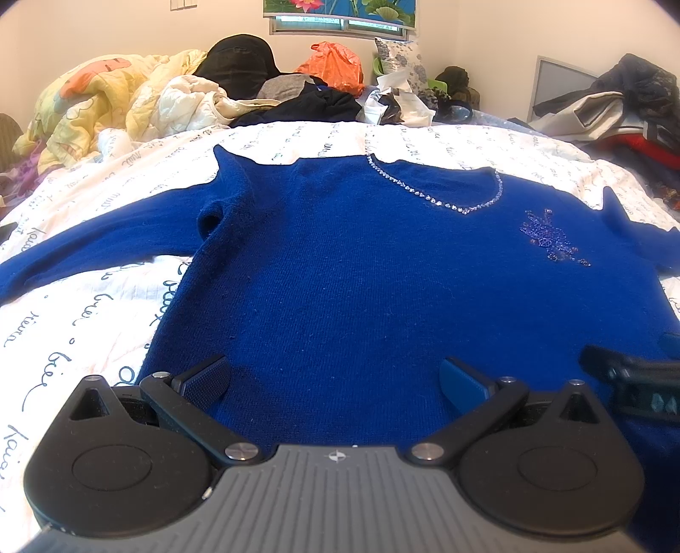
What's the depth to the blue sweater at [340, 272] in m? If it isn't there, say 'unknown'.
0.199 m

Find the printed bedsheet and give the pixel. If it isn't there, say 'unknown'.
[72, 323]

